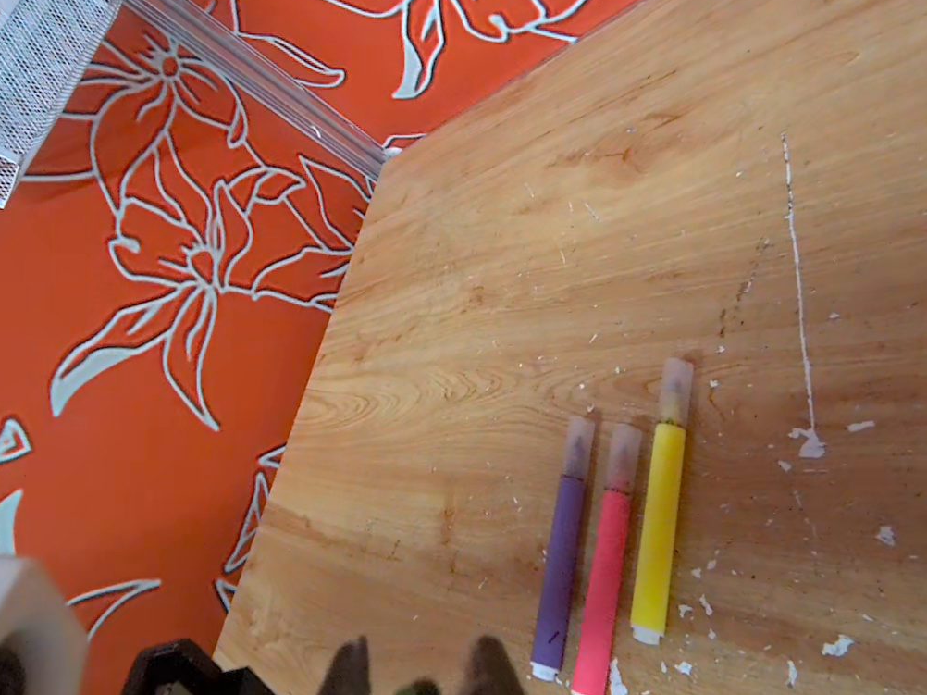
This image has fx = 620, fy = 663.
<question>Does going left move the gripper toward the purple marker pen seen at <562, 549>? Answer yes or no.</question>
<answer>no</answer>
<question>what side of the gripper is the yellow marker pen seen at <657, 518> on, horizontally speaking, in this image?</question>
<answer>right</answer>
